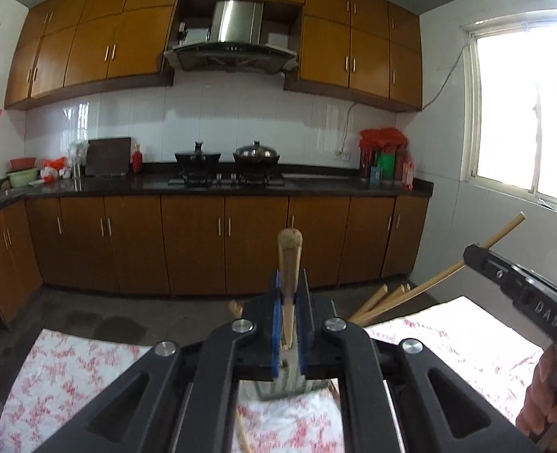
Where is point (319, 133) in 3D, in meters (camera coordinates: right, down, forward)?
(0.335, -0.773, 1.947)

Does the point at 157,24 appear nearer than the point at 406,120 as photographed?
Yes

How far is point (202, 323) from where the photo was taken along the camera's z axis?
136.5 centimetres

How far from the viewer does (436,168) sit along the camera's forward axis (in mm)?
1625

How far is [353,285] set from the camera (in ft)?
6.121

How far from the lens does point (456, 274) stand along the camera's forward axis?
1.471m

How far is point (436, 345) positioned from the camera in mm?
458

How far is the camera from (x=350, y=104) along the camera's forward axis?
1.919m

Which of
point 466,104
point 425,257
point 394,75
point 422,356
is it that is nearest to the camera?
point 422,356

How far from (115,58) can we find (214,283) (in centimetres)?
166.9

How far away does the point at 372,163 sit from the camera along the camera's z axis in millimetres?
1966

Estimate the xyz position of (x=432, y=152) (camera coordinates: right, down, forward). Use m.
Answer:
(1.233, -0.581, 1.657)

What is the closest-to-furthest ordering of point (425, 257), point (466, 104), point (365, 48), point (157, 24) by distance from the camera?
1. point (157, 24)
2. point (466, 104)
3. point (365, 48)
4. point (425, 257)

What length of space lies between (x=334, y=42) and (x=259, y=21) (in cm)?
55.5

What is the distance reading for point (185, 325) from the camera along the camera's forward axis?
1.325 meters

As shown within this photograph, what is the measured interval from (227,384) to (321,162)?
2.090 metres

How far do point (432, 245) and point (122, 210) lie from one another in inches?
86.80

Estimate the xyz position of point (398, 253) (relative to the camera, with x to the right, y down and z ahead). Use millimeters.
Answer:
(955, 225, 1818)

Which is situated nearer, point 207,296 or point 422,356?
point 422,356

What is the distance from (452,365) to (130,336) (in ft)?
4.834

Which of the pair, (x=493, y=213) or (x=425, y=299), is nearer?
(x=493, y=213)

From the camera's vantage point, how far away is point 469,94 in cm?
120.5

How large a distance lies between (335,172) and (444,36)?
5.235 feet
